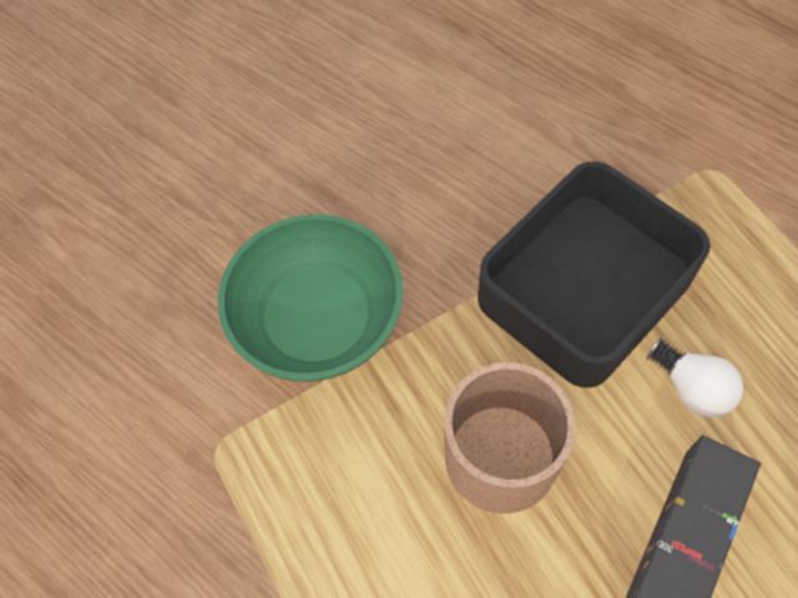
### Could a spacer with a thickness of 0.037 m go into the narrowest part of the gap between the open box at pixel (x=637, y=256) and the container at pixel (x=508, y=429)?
no

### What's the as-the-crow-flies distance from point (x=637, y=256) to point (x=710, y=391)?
0.089 m

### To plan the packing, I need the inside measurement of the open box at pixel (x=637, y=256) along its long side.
0.089 m

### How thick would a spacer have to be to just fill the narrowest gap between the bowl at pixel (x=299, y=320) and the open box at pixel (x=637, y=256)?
0.038 m

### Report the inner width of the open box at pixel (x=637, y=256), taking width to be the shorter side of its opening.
0.074 m

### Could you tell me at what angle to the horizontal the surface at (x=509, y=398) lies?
89 degrees

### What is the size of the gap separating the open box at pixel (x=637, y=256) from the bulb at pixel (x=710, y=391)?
0.007 m

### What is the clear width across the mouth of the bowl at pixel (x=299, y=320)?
0.085 m

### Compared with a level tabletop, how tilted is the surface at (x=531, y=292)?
0 degrees

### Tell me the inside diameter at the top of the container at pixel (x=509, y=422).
0.049 m

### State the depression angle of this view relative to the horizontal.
63 degrees

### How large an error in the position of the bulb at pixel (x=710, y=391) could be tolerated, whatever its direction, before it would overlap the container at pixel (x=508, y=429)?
0.056 m

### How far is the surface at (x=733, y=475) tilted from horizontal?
0 degrees

